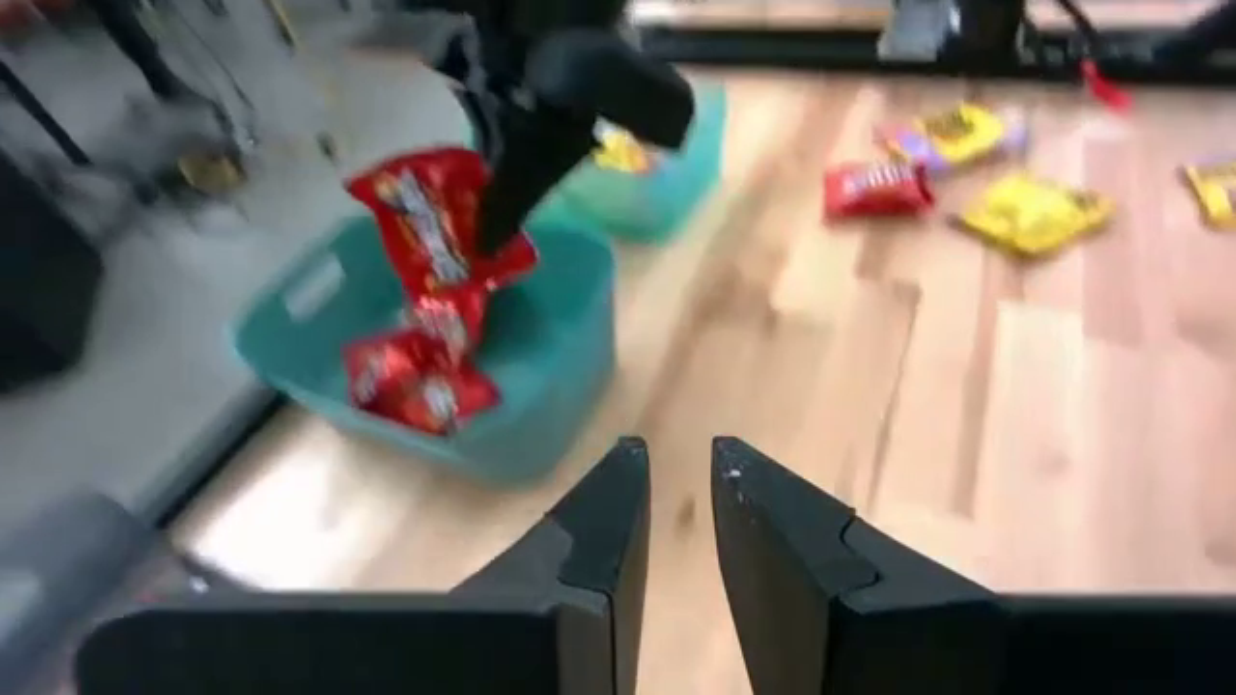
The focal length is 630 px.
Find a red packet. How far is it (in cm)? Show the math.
Position in the image: (877, 190)
Opposite edges: (826, 192), (928, 186)
Size in pixels = √((928 − 826)² + (192 − 186)²) = 102 px
True size ≈ 6.9 cm
Distance = focal length × true size ÷ size in pixels = 630 × 6.9 ÷ 102 = 42.6 cm
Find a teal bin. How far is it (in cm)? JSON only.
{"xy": [337, 302], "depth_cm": 41.0}
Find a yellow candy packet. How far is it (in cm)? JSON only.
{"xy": [1207, 174], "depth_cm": 41.4}
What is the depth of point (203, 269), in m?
2.149
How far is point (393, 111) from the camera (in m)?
2.782
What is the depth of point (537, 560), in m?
0.064
